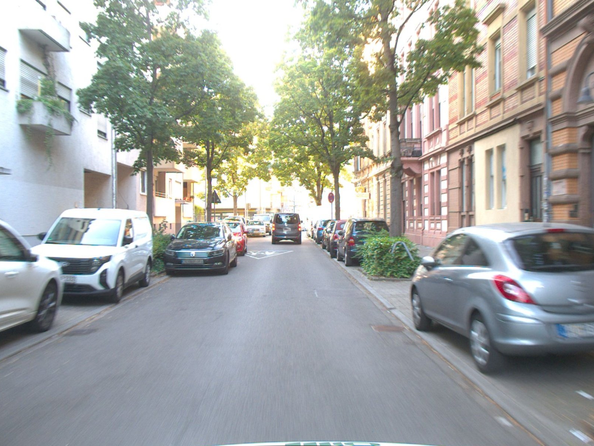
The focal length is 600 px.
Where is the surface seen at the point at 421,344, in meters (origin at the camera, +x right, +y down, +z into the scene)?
(1.65, 1.54, 7.97)

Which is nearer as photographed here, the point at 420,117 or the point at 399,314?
the point at 399,314

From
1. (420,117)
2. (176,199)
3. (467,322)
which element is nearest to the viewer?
(467,322)

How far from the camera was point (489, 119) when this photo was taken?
19.9 meters

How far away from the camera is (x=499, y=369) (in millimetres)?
5965

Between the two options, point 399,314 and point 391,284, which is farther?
point 391,284

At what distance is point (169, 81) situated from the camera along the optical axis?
66.3ft

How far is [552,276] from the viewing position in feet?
18.9

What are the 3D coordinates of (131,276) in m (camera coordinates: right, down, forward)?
(-3.51, 1.08, 12.74)

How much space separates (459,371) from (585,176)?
9.66m

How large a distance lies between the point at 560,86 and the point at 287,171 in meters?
39.0

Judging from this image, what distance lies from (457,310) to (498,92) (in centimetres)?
1375

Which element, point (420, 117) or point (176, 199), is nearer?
point (420, 117)

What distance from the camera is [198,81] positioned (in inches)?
777

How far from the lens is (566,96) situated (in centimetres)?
1434

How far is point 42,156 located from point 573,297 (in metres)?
18.3

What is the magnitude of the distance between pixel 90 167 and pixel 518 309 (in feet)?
72.7

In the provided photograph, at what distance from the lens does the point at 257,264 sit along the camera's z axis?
21.6 meters

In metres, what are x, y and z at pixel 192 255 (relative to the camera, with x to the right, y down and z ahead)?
(-2.93, 0.88, 16.87)

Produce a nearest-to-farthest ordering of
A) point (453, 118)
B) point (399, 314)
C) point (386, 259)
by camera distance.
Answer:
point (399, 314) → point (386, 259) → point (453, 118)

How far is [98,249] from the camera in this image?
1194 cm

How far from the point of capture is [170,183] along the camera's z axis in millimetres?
42688

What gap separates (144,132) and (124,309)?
9242 millimetres
